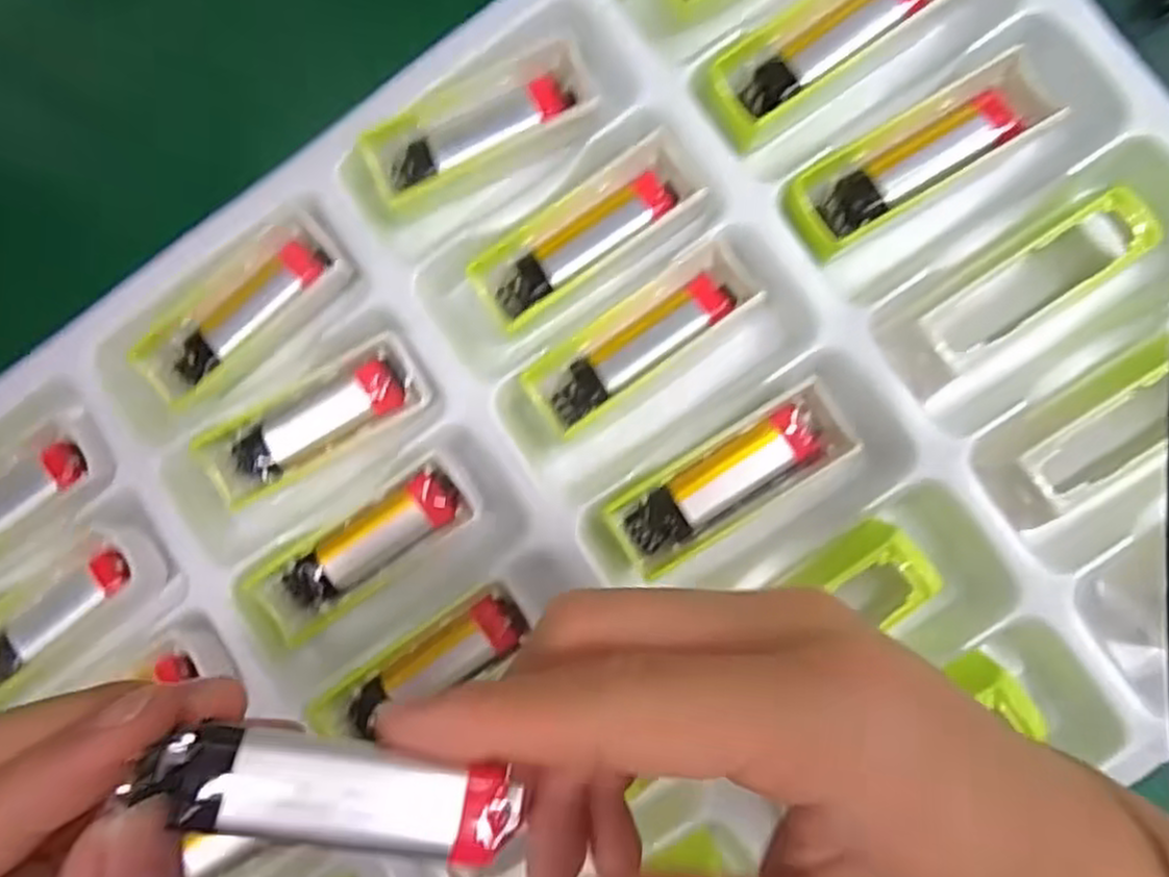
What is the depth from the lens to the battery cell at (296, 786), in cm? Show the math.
Edge pixels: (133, 768), (521, 815)
True size across the view ≈ 6.8 cm
Size in the image = √((521 − 133)² + (815 − 768)²) = 391 px
Focal length ≈ 780 px
Distance = focal length × true size / size in the image = 780 × 6.8 / 391 = 13.6 cm
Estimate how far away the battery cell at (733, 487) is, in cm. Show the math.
Edge pixels: (630, 541), (814, 422)
True size across the view ≈ 7.2 cm
Size in the image = √((814 − 630)² + (541 − 422)²) = 219 px
Distance = focal length × true size / size in the image = 780 × 7.2 / 219 = 25.6 cm
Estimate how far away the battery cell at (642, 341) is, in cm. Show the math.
Edge pixels: (551, 411), (726, 285)
True size across the view ≈ 7.2 cm
Size in the image = √((726 − 551)² + (411 − 285)²) = 216 px
Distance = focal length × true size / size in the image = 780 × 7.2 / 216 = 26.0 cm
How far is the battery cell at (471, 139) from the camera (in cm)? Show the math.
Edge pixels: (389, 176), (569, 89)
True size across the view ≈ 7.0 cm
Size in the image = √((569 − 389)² + (176 − 89)²) = 200 px
Distance = focal length × true size / size in the image = 780 × 7.0 / 200 = 27.3 cm
